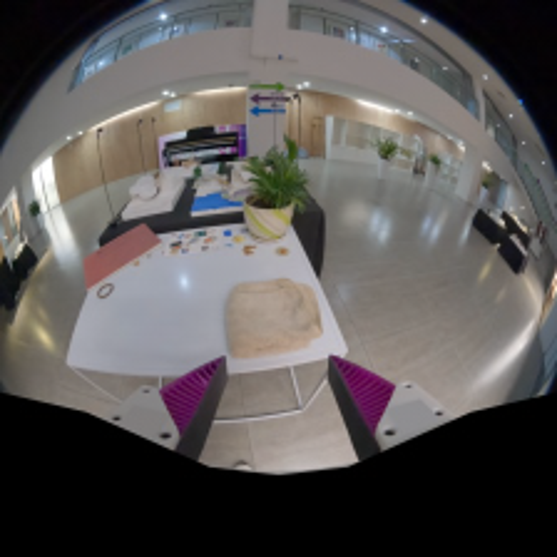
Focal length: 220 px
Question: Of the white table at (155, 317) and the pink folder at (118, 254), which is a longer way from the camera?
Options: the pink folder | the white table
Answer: the pink folder

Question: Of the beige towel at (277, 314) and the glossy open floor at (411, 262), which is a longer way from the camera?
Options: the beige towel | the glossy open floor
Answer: the glossy open floor

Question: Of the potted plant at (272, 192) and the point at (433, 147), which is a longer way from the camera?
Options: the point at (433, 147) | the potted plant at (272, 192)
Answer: the point at (433, 147)

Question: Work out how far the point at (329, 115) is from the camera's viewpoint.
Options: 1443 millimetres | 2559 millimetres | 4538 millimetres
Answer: 4538 millimetres

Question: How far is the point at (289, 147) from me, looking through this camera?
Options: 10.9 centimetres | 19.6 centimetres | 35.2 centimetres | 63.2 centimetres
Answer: 63.2 centimetres

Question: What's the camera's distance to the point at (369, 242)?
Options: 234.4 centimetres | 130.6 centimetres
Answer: 234.4 centimetres

